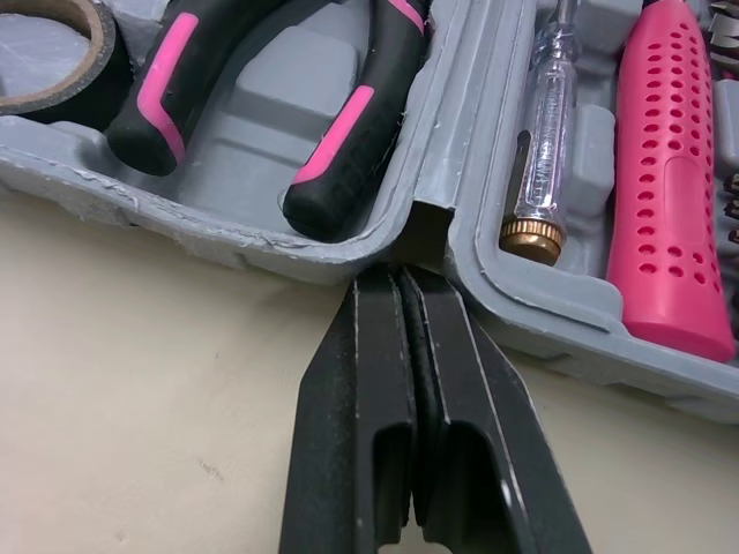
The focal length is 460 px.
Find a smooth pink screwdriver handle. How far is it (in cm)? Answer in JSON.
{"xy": [663, 268], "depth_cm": 8.7}
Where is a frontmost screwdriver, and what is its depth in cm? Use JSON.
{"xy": [532, 233], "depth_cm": 8.9}
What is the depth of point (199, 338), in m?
0.094
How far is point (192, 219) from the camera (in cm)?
7.8
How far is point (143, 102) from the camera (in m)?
0.083
